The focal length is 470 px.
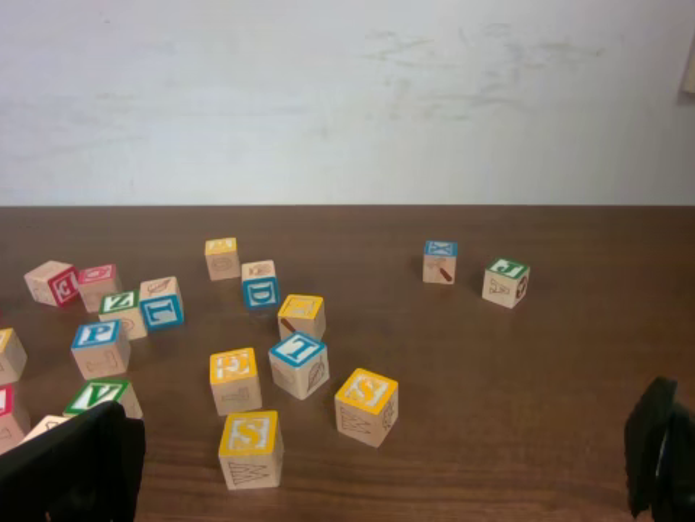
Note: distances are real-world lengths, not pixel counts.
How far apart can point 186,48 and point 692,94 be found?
615 mm

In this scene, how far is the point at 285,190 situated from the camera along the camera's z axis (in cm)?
65.6

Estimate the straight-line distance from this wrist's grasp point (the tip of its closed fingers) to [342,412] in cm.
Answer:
21.1

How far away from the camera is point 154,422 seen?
1.081 ft

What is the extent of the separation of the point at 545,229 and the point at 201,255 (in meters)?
0.41

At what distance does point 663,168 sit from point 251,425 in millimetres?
607

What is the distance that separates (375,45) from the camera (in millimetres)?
553

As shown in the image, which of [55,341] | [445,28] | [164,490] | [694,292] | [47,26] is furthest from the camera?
[47,26]

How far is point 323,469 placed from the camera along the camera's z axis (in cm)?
29.1

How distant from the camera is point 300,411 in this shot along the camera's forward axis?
0.33 meters

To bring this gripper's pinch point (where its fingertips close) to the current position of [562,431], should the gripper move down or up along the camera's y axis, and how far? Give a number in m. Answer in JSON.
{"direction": "down", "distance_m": 0.079}

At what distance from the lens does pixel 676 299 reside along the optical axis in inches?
16.98

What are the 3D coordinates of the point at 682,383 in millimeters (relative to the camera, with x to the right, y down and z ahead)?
(249, 91, 339)

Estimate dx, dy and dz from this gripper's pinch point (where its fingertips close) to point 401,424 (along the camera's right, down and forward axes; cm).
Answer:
(3.5, 7.6, 22.4)

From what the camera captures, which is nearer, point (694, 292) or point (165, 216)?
point (694, 292)

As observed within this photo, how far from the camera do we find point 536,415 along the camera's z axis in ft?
1.05

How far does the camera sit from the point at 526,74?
1.816 ft

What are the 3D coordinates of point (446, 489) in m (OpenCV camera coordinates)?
(0.059, 0.134, 0.275)

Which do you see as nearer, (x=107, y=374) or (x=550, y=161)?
(x=107, y=374)

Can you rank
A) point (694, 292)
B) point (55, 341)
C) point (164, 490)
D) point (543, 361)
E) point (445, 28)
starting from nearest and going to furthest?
point (164, 490) → point (543, 361) → point (55, 341) → point (694, 292) → point (445, 28)

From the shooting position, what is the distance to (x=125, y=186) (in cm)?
67.3

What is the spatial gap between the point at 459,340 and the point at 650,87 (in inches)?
16.28

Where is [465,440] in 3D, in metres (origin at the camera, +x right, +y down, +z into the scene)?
(0.078, 0.117, 0.305)

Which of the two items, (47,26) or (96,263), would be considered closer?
(96,263)

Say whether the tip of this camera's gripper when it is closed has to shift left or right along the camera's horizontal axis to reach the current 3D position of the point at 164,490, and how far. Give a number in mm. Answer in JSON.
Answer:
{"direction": "left", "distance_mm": 112}

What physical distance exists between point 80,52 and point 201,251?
0.30 m

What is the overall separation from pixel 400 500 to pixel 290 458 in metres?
0.07
